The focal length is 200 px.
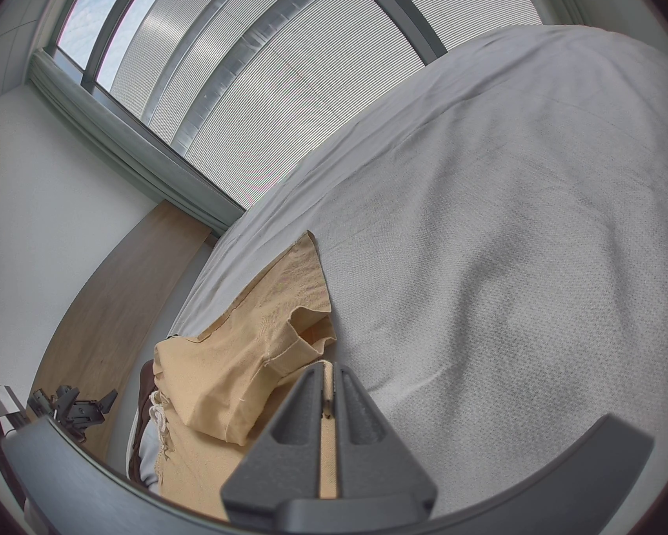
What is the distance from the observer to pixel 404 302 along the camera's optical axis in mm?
132

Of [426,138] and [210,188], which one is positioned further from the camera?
[210,188]

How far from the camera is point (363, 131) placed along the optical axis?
472 mm

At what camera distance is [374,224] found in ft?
0.68

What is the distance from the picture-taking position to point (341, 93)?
0.78 m

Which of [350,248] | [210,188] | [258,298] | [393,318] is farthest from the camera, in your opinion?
[210,188]

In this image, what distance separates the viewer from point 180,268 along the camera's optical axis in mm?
967

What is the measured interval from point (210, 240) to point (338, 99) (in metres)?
1.12

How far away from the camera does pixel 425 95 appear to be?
1.138ft

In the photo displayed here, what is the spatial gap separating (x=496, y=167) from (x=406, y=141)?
175 mm

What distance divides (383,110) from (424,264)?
1.918 ft

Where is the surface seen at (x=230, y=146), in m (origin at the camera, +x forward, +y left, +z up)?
(0.941, 0.575, 0.665)

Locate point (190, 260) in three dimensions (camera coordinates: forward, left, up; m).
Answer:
(1.038, 0.839, 0.033)

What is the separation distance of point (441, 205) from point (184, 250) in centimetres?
130.9

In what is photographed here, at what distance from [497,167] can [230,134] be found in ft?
3.97

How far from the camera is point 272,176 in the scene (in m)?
1.07

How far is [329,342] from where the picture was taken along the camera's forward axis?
145 millimetres

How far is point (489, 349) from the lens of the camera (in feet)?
0.27

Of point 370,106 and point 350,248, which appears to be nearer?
point 350,248

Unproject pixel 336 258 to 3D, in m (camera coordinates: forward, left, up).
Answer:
(0.218, -0.003, 0.010)

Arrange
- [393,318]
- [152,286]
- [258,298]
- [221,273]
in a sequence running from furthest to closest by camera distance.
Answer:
1. [152,286]
2. [221,273]
3. [258,298]
4. [393,318]

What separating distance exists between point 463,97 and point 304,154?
0.90 m

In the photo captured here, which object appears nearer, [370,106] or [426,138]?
[426,138]
